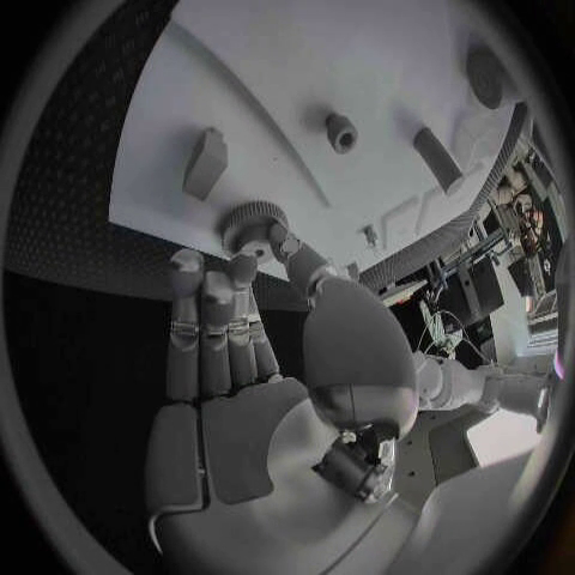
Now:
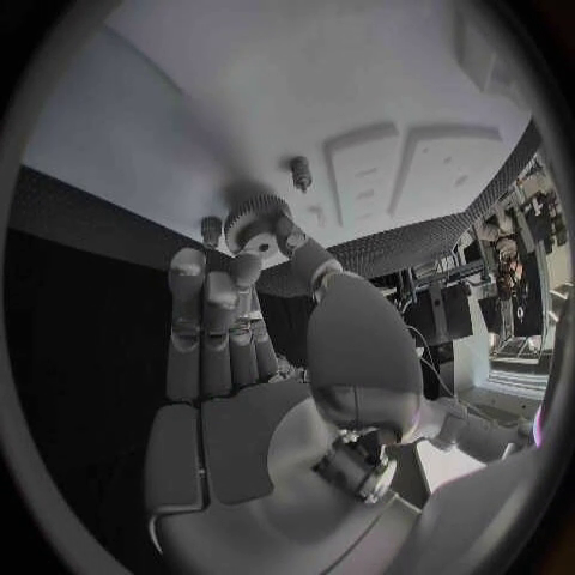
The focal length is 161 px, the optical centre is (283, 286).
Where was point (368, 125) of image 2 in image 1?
[404, 198]
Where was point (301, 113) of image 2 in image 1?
[374, 204]
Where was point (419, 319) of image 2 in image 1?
[452, 303]
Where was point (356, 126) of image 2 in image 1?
[398, 201]
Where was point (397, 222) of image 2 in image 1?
[421, 234]
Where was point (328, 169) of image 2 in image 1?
[382, 223]
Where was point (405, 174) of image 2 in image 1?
[424, 210]
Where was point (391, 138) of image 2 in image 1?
[415, 200]
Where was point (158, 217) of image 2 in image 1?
[271, 267]
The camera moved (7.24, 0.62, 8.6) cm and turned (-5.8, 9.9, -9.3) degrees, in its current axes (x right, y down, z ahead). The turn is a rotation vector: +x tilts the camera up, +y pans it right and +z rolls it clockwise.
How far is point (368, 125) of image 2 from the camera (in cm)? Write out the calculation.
Same point in image 1: (404, 198)
Lens distortion: too large to triangulate
Depth by eye ≈ 7.3 cm
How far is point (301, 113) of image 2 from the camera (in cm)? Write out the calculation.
Same point in image 1: (374, 204)
Lens distortion: too large to triangulate
Depth by eye ≈ 6.9 cm
